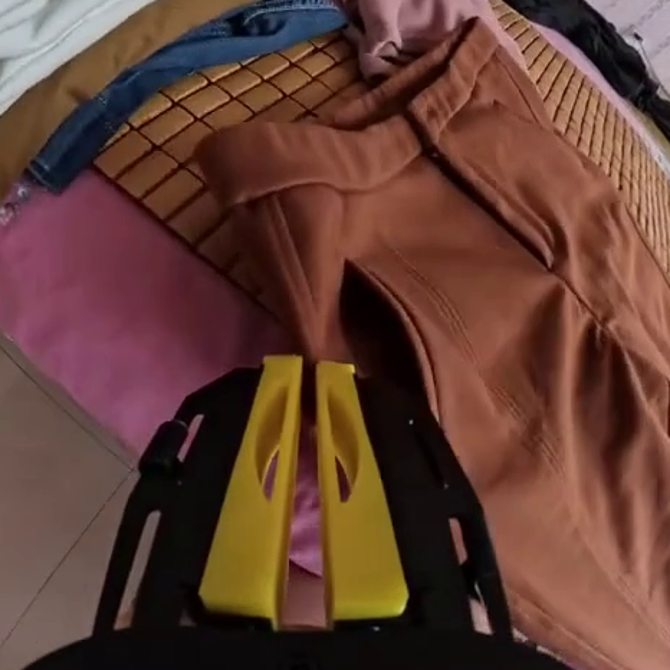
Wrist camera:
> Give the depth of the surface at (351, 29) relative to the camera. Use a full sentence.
The estimated depth of the surface at (351, 29) from the camera is 314mm.
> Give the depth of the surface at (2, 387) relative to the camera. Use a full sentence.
The estimated depth of the surface at (2, 387) from the camera is 524mm.
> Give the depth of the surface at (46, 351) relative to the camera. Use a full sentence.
The estimated depth of the surface at (46, 351) from the camera is 193mm.
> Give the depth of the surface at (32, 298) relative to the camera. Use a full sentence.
The estimated depth of the surface at (32, 298) from the camera is 189mm.
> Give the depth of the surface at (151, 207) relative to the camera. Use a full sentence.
The estimated depth of the surface at (151, 207) from the camera is 216mm.
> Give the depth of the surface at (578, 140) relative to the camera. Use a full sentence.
The estimated depth of the surface at (578, 140) from the camera is 470mm.
